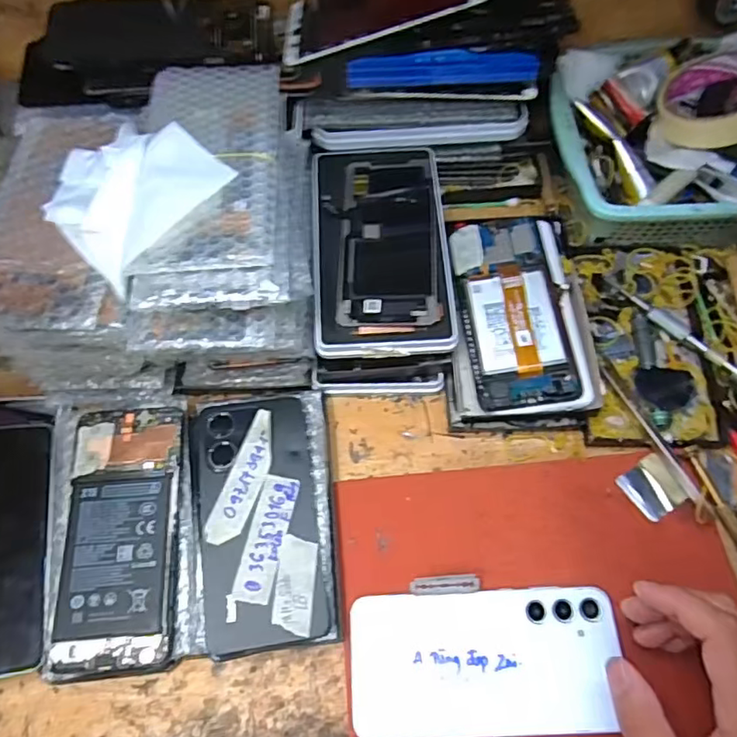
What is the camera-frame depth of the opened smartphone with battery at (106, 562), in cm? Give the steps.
Edge pixels: (133, 408), (111, 675)
Actual span across the line of sight: about 17.3 cm
Span in pixels = sqrt((133 - 111)^2 + (675 - 408)^2) = 268 px
Focal length: about 580 px
Distance = focal length * actual span / span in pixels = 580 * 17.3 / 268 = 37.4 cm
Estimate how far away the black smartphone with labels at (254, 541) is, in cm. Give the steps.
Edge pixels: (252, 400), (272, 649)
Actual span across the line of sight: about 16.2 cm
Span in pixels = sqrt((272 - 252)^2 + (649 - 400)^2) = 250 px
Distance = focal length * actual span / span in pixels = 580 * 16.2 / 250 = 37.6 cm
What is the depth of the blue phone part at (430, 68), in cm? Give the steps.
Edge pixels: (345, 71), (540, 65)
Actual span across the line of sight: about 14.2 cm
Span in pixels = sqrt((540 - 345)^2 + (71 - 65)^2) = 195 px
Distance = focal length * actual span / span in pixels = 580 * 14.2 / 195 = 42.2 cm
